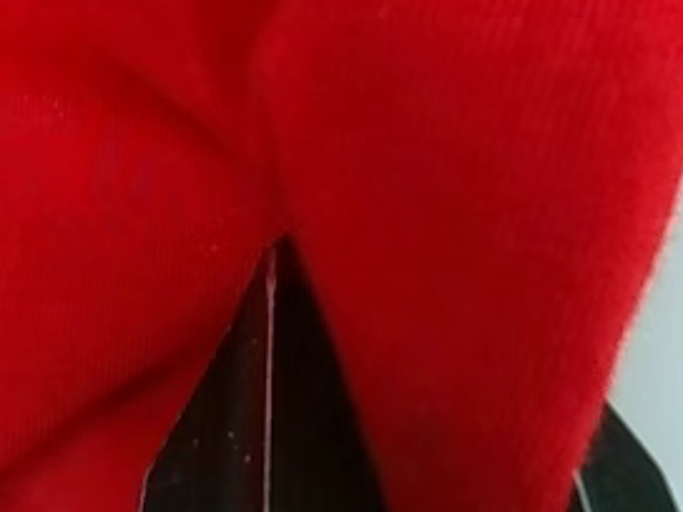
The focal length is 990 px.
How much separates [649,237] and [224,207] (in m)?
0.045

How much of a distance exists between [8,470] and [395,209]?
5.5 centimetres

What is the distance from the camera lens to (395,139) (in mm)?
61

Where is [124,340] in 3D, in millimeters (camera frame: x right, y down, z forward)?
(-21, 8, 95)

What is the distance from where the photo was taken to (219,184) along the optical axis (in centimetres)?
9.3

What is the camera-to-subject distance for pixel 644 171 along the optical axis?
57 mm

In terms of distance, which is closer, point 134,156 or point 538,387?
point 538,387

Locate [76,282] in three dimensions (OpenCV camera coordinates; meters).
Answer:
(-0.026, 0.002, 0.096)

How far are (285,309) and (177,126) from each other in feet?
0.107

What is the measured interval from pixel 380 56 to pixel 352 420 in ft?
0.076

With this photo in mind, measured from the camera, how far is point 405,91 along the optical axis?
60 mm

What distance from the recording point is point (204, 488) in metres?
0.062

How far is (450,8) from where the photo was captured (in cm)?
5.8

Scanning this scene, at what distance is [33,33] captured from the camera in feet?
0.319

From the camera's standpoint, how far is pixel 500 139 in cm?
5.8

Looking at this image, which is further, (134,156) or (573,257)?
(134,156)

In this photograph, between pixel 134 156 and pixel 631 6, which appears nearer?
pixel 631 6

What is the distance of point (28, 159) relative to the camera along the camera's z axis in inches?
3.85

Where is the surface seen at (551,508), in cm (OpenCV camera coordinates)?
(1.2, 1.5, 6.1)
